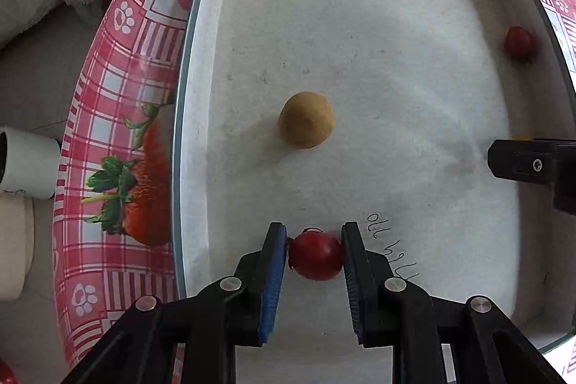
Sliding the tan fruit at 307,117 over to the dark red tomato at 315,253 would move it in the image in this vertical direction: down.
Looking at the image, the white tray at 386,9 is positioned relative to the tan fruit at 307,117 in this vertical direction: up.
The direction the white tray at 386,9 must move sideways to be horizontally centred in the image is left.
